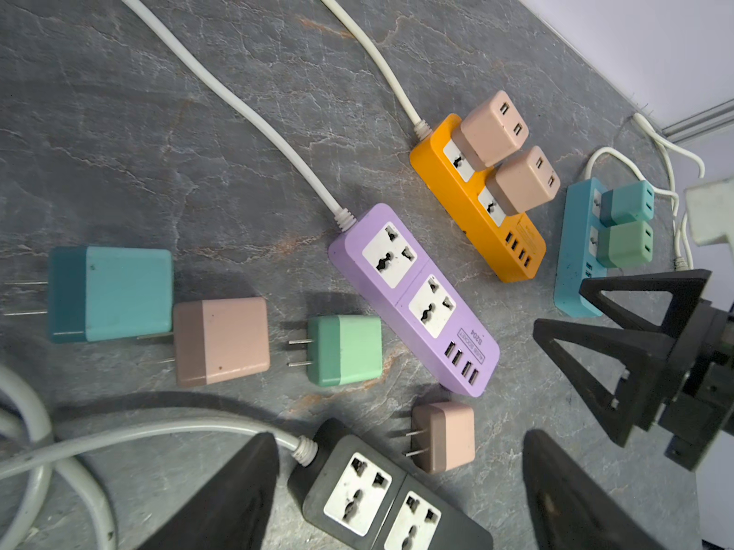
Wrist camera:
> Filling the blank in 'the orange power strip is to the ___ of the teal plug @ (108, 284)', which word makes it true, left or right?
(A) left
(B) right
(B) right
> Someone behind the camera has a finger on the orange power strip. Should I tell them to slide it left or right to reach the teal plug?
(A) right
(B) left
(B) left
